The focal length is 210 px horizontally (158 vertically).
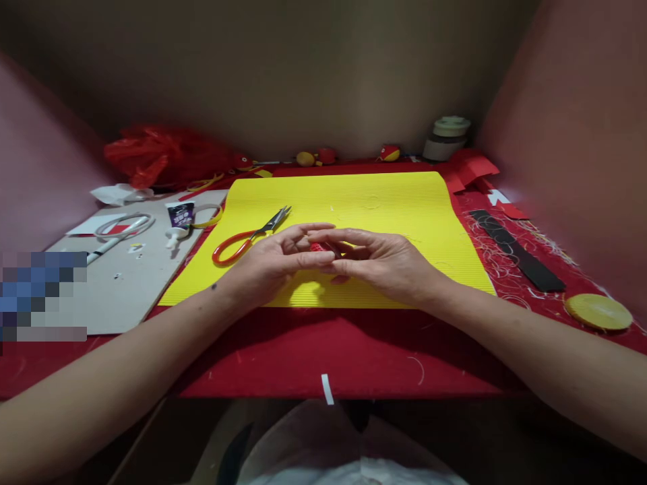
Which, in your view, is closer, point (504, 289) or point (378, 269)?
point (378, 269)

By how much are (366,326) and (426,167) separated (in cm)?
44.0

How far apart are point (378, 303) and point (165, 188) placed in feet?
1.90

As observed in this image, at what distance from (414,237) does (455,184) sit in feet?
0.61

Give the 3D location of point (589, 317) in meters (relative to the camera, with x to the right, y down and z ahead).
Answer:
(0.255, 0.095, 0.184)

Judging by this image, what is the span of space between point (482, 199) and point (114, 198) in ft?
2.26

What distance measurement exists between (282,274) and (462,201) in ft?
1.13

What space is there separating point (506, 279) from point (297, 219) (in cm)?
30.8

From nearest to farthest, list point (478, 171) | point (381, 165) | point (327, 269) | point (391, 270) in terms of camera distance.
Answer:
1. point (391, 270)
2. point (327, 269)
3. point (478, 171)
4. point (381, 165)

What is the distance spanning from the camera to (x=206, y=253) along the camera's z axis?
33.3cm

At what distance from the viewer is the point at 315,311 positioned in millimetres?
240

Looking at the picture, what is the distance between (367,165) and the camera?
494 millimetres

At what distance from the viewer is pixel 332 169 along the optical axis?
0.49 m

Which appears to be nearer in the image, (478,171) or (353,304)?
(353,304)

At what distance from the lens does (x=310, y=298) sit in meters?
0.25

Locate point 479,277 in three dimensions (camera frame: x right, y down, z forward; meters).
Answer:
(0.184, 0.056, 0.237)

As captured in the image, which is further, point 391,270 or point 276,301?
point 276,301

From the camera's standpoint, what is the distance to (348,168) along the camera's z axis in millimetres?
496

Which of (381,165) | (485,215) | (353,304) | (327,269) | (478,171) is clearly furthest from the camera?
(381,165)

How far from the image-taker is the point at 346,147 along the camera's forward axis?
510 mm

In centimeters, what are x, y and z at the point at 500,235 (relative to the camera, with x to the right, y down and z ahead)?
(24.9, -1.4, 28.1)

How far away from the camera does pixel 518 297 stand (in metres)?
0.21

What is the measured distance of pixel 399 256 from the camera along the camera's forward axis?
0.548ft
